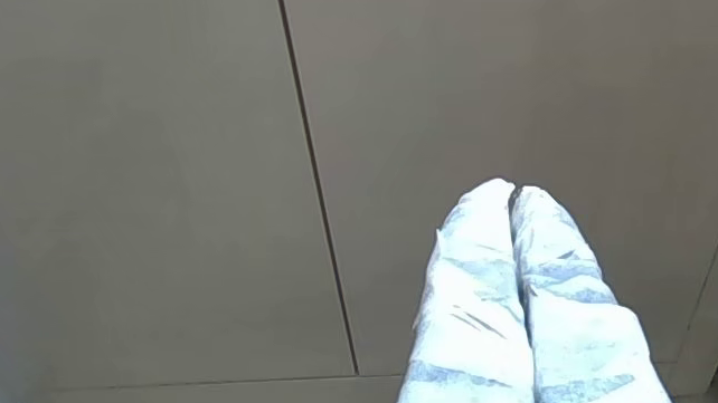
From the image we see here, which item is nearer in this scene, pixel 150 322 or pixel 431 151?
pixel 431 151

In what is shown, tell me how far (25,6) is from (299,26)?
0.228 meters

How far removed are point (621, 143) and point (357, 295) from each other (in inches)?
15.22

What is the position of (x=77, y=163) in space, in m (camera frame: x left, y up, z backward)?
(0.285, 0.037, -0.801)

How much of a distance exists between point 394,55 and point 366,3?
0.058 metres

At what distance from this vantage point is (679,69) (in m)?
0.698

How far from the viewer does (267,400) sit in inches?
45.23

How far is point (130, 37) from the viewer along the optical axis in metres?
0.695

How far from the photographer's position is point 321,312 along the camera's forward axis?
0.991 metres

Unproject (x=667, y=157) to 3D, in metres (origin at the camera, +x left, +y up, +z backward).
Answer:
(-0.334, 0.048, -0.777)

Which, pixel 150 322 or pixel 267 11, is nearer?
pixel 267 11

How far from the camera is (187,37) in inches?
27.33

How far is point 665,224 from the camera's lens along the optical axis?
851 mm

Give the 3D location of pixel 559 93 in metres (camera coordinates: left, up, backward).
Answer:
(-0.199, 0.107, -0.725)

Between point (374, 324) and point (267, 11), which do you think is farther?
point (374, 324)

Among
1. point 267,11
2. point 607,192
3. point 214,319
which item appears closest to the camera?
point 267,11

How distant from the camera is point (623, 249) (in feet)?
2.893

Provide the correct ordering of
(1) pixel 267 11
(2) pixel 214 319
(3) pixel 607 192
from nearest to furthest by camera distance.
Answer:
1. (1) pixel 267 11
2. (3) pixel 607 192
3. (2) pixel 214 319

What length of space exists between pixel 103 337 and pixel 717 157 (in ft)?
2.646

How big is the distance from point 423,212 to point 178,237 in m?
0.283

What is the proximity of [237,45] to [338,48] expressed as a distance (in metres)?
0.090

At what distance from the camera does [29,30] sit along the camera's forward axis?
0.692 meters

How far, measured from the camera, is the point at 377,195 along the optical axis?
2.740 feet
